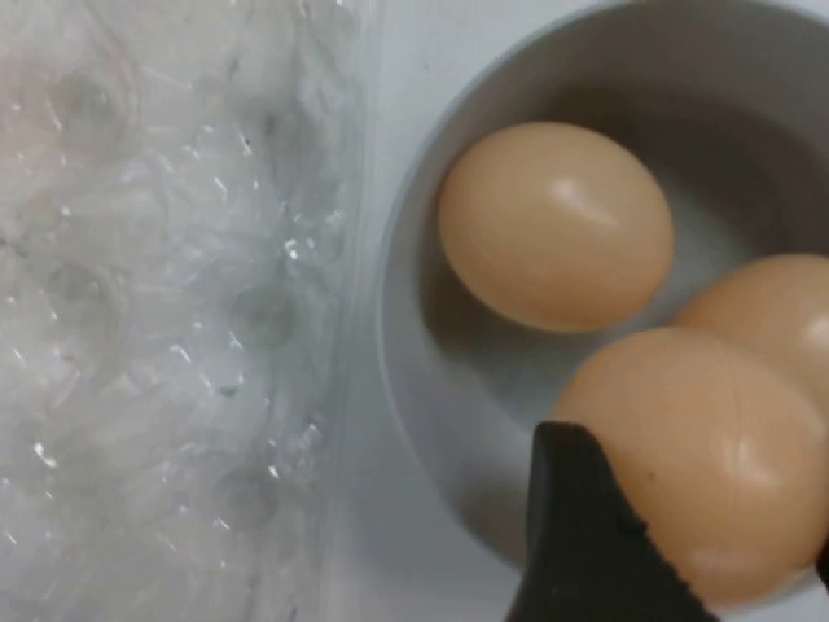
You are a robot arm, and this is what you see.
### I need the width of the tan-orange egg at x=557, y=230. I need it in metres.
Somewhere near 0.049 m.

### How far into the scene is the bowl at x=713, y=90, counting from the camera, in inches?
Approximately 6.9 in.

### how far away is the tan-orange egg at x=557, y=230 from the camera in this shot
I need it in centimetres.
Close to 16.0 cm.

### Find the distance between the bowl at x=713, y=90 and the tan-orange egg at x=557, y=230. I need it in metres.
It's about 0.052 m.

